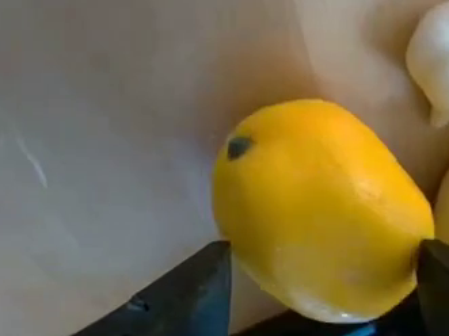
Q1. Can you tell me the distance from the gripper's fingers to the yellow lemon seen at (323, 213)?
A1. The gap is 1.4 centimetres.

